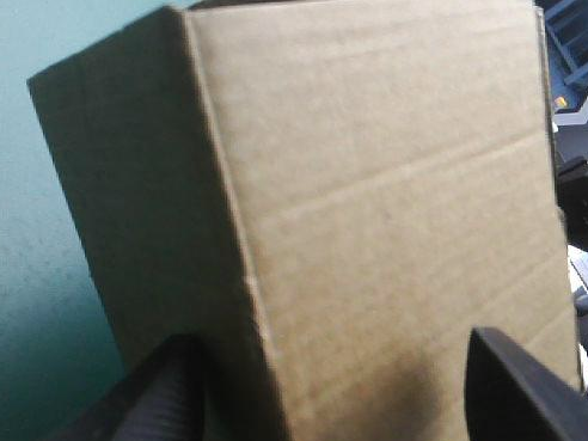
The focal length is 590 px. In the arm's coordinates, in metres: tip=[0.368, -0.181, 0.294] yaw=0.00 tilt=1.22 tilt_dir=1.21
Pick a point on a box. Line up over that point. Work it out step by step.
Box: pixel (306, 184)
Going straight down, the gripper lands at: (337, 373)
Gap right in the picture: about -0.029 m
Gap up in the picture: about 0.019 m
Picture right, in the arm's axes = (cos(yaw), sin(yaw)) = (cos(0.00), sin(0.00)) = (1.000, 0.000)
Picture up, in the arm's axes = (-sin(yaw), cos(yaw)) = (0.000, 1.000)
Move = gap right * picture right + gap up * picture up = -0.029 * (1.000, 0.000) + 0.019 * (0.000, 1.000) = (-0.029, 0.019) m
Goal = tip + move = (0.368, -0.181) + (-0.029, 0.019) = (0.339, -0.162) m
Distance to move = sqrt((-0.029)^2 + 0.019^2) = 0.035 m
Lined up to begin with (within 0.02 m)? 0.035 >= 0.02, so no
